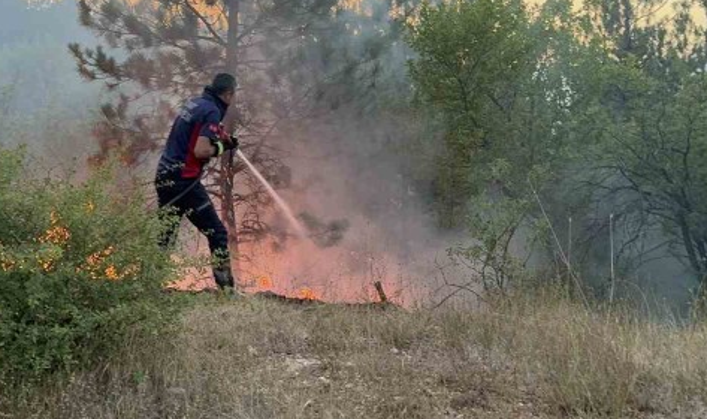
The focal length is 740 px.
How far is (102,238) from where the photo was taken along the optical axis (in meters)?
3.83

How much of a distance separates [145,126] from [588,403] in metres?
11.3

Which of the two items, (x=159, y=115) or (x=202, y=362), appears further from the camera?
(x=159, y=115)

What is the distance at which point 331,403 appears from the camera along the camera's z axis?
11.3ft

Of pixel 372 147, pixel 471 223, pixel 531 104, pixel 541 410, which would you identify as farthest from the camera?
pixel 372 147

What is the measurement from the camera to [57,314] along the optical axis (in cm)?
358

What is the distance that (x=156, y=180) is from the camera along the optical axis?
580 cm

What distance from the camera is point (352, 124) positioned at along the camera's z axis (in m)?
14.7

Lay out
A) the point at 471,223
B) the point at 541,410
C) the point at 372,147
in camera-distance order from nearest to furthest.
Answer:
the point at 541,410 < the point at 471,223 < the point at 372,147

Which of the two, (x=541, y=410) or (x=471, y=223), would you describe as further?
(x=471, y=223)

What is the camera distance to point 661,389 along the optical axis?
379cm

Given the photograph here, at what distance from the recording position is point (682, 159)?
12.9 meters

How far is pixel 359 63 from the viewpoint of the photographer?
1399 cm

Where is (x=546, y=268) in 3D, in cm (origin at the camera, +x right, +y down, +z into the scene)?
(233, 71, 912)

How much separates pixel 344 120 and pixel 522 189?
3.89m

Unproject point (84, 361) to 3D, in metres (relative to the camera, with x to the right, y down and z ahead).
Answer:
(-1.33, 0.75, 3.67)

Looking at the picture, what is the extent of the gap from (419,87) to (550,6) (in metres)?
2.76

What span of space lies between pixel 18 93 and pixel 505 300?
146 ft

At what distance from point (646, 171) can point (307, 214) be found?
635 centimetres

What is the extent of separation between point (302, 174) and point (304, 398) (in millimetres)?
11448

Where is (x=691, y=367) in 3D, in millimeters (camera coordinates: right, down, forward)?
(1768, 823, 3981)

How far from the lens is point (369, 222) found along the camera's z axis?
15867mm
